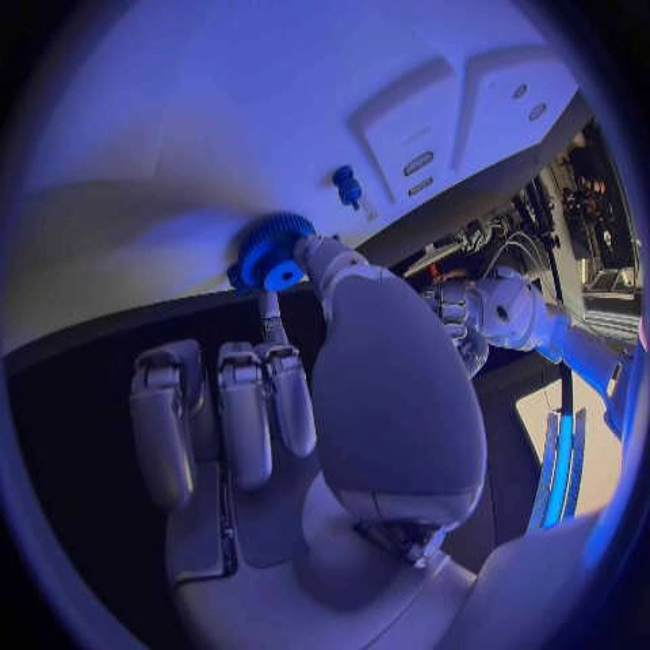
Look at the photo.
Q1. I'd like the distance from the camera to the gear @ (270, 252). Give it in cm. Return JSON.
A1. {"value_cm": 12.0}

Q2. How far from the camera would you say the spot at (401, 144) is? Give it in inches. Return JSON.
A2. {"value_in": 3.0}

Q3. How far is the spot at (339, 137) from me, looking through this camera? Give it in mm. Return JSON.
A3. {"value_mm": 72}

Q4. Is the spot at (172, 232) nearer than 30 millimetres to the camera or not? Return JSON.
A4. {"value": false}

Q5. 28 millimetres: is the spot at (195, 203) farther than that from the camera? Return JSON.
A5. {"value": true}

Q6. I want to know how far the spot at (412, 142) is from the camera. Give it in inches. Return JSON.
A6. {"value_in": 3.0}

